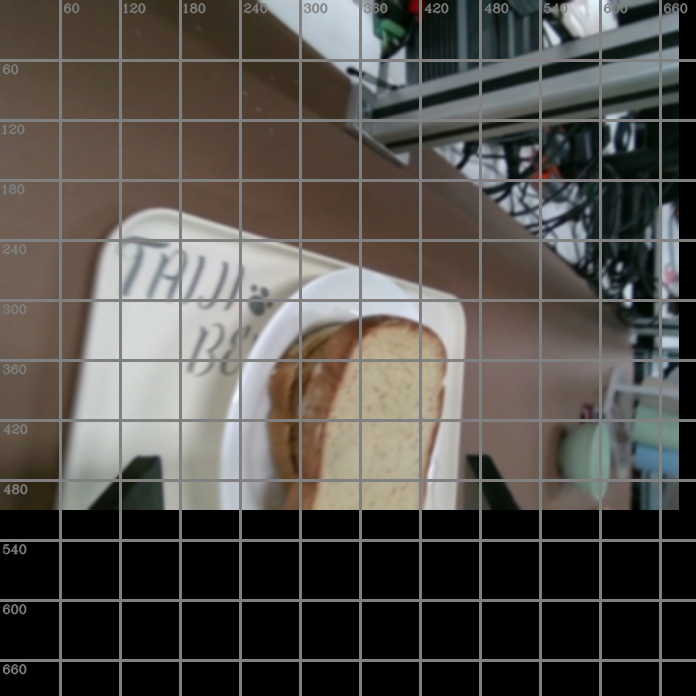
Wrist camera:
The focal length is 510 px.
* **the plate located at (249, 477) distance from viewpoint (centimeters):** 31.0
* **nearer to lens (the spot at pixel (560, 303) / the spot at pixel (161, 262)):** spot at pixel (161, 262)
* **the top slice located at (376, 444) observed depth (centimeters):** 30.5
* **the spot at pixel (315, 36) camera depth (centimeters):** 38.4
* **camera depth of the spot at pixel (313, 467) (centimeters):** 27.7
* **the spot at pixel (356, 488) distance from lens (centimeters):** 29.7
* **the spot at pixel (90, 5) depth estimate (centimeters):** 25.4
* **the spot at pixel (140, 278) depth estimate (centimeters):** 26.5
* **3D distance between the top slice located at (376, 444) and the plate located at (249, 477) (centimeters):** 8.1
